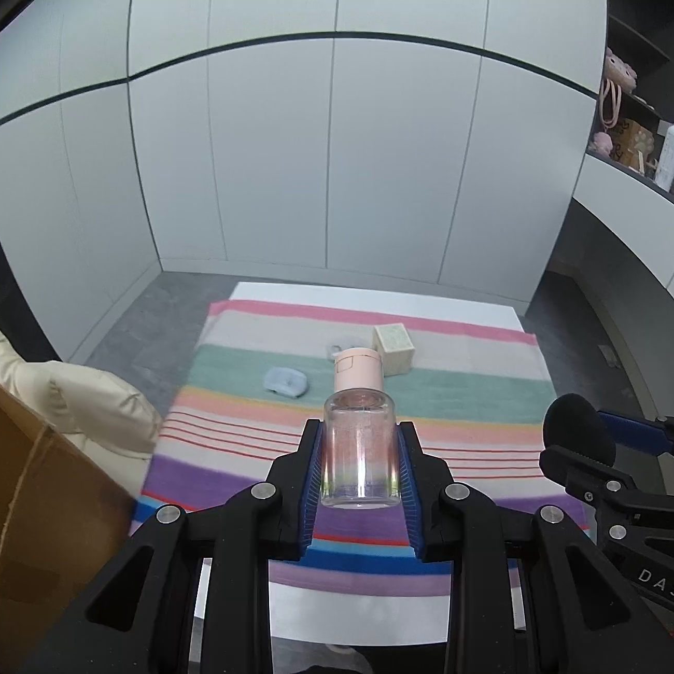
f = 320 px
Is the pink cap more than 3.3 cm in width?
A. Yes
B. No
B
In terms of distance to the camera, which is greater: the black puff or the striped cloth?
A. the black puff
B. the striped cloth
B
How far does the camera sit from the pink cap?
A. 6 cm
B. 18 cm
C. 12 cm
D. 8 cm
C
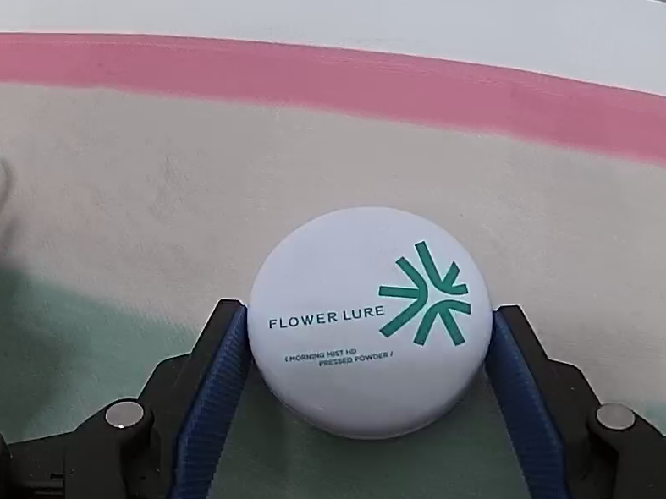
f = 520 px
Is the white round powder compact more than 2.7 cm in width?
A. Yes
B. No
A
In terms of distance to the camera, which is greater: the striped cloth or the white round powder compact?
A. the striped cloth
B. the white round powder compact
A
